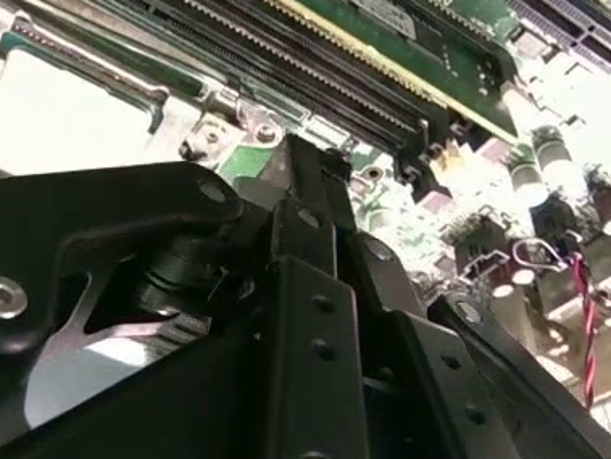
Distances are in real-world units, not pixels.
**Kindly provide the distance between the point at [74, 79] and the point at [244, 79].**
approximately 4.2 cm

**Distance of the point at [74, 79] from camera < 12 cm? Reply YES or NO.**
NO

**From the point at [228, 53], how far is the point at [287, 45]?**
approximately 1.5 cm

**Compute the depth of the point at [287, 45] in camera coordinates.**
approximately 14.6 cm

